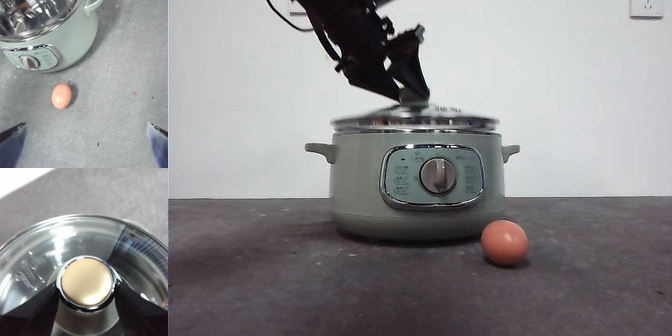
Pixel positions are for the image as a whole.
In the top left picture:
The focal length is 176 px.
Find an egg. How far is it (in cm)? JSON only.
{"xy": [61, 95], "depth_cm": 37.5}
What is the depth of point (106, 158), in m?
0.340
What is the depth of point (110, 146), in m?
0.346
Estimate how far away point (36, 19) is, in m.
0.464
